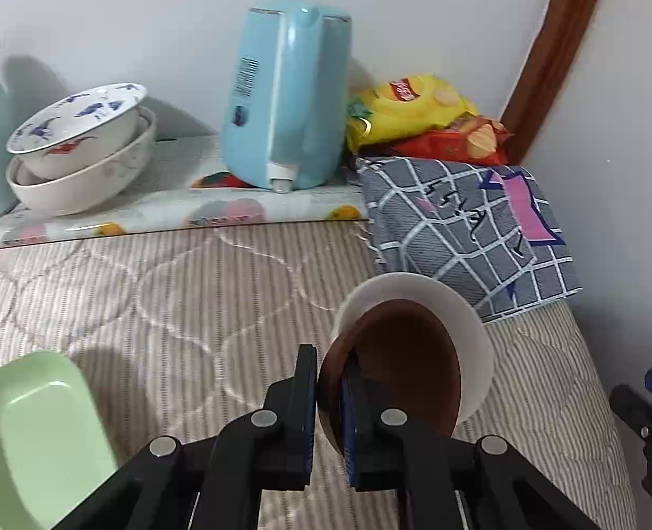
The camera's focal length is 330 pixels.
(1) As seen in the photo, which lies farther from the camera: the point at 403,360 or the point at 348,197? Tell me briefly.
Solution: The point at 348,197 lies farther out.
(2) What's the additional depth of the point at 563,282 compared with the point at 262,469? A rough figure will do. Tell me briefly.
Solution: It's 26 centimetres deeper.
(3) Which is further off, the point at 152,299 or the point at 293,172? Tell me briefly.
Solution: The point at 293,172 is the more distant one.
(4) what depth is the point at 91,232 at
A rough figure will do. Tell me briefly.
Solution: 27 centimetres, roughly.
